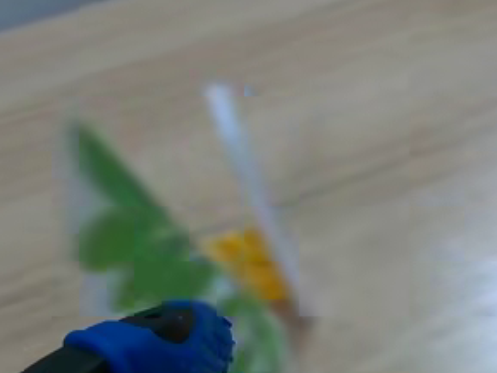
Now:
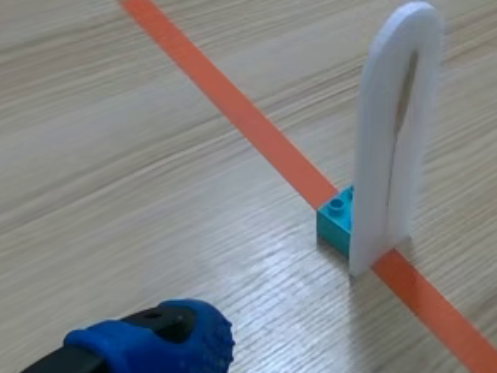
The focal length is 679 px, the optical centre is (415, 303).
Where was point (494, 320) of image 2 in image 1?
out of view
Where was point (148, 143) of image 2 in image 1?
out of view
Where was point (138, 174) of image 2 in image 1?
out of view
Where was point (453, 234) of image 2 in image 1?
out of view
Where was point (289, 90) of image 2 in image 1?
out of view
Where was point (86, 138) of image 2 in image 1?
out of view
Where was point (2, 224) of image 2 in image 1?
out of view
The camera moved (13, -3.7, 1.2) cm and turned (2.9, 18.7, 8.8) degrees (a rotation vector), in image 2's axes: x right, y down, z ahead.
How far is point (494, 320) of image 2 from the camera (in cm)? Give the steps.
Same point in image 1: out of view, so can't triangulate
Depth ≈ 35.8 cm
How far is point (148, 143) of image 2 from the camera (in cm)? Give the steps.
Same point in image 1: out of view, so can't triangulate
Depth ≈ 39.4 cm
